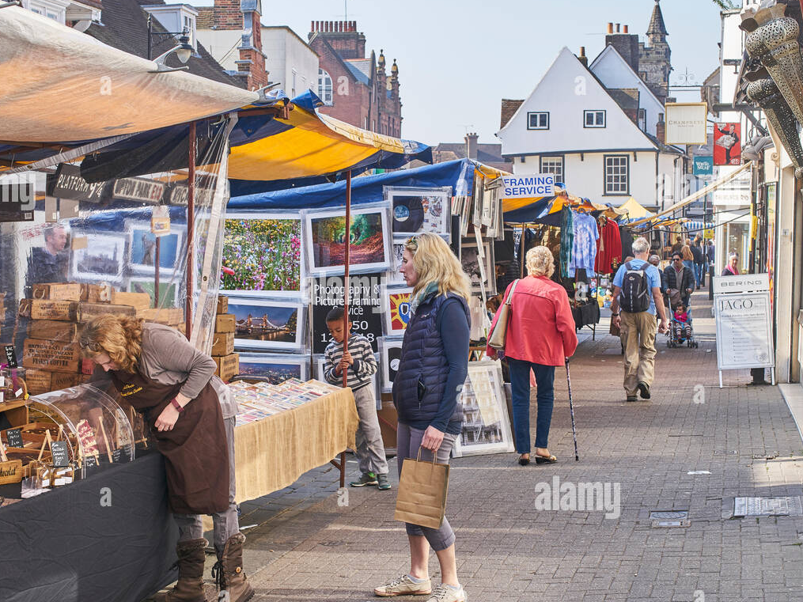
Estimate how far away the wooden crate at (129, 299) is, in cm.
691.2
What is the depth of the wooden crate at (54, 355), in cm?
668.8
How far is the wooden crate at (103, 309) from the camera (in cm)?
674.2
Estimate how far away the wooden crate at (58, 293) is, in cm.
673.4
